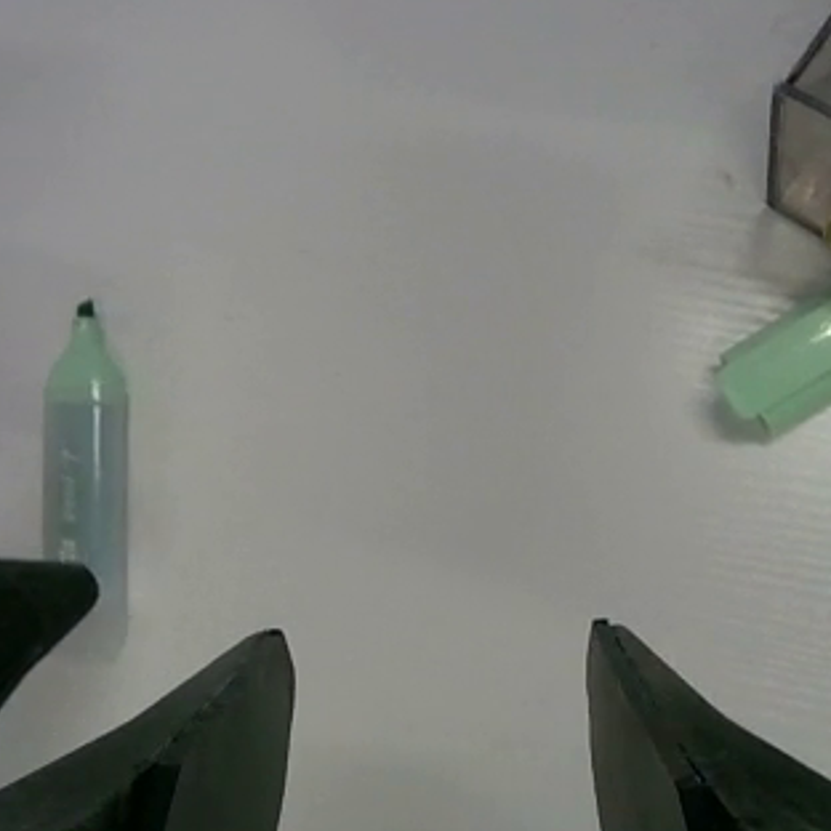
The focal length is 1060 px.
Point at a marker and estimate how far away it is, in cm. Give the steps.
Location: (83, 470)
Edge pixels: (43, 475), (129, 475)
Size in the image = 129 - 43 = 86 px
Physical size ≈ 2.6 cm
Depth = focal length · physical size / size in the image = 1060 · 2.6 / 86 = 32.0 cm
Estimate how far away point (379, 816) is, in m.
0.281
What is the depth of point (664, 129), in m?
0.278
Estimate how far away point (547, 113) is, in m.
0.285
